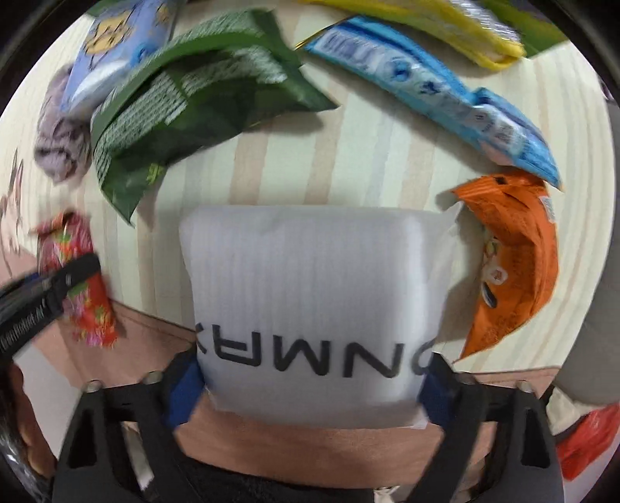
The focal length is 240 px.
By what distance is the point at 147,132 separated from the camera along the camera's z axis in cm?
7.1

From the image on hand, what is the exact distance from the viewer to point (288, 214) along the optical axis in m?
0.07

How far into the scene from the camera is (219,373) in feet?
0.26

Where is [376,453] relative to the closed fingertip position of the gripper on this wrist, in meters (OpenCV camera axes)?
(0.050, 0.108, 0.003)

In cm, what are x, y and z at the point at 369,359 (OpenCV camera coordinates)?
(1.9, 3.0, 6.9)

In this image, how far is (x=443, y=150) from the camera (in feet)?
0.25

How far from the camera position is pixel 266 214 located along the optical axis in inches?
2.80

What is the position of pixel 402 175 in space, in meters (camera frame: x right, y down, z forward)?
(0.036, -0.033, 0.082)

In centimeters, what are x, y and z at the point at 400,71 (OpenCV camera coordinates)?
(3.4, -6.9, 6.1)

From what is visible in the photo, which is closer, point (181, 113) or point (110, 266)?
point (181, 113)

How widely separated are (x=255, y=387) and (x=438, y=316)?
68 mm

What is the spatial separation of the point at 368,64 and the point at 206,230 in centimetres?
8.2

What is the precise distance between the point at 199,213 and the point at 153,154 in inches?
1.61

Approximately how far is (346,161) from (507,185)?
7.3 centimetres

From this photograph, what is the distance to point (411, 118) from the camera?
75 millimetres

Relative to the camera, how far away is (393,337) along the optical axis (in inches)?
2.64

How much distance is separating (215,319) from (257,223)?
35mm

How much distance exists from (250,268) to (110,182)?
0.263ft

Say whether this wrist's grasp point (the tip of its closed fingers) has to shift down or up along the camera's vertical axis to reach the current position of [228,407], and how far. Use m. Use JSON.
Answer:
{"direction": "down", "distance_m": 0.026}

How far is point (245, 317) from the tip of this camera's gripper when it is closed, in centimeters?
6.4

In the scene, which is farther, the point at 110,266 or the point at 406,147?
the point at 110,266

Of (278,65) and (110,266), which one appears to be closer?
(278,65)

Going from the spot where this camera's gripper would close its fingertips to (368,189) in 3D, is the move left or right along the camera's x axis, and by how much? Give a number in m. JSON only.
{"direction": "right", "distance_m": 0.021}

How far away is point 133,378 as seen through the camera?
0.12 metres

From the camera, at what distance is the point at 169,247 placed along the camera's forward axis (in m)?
0.10
